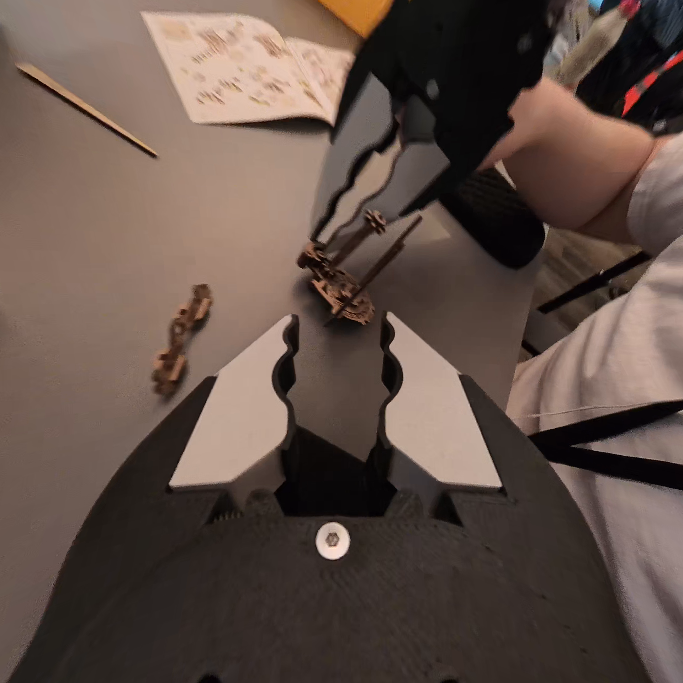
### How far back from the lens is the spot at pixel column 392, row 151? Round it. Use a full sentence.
The spot at pixel column 392, row 151 has a depth from the camera of 35 centimeters.

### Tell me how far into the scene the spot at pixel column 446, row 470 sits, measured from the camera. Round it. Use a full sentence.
The spot at pixel column 446, row 470 sits 7 centimeters from the camera.

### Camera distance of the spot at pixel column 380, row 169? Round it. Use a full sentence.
In camera coordinates, the spot at pixel column 380, row 169 has a depth of 33 centimeters.

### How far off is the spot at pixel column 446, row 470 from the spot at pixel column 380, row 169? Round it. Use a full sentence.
A straight line from the spot at pixel column 380, row 169 to the spot at pixel column 446, row 470 would be 35 centimeters long.

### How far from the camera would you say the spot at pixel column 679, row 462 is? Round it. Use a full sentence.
The distance between the lens and the spot at pixel column 679, row 462 is 17 centimeters.

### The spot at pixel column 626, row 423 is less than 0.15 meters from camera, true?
No

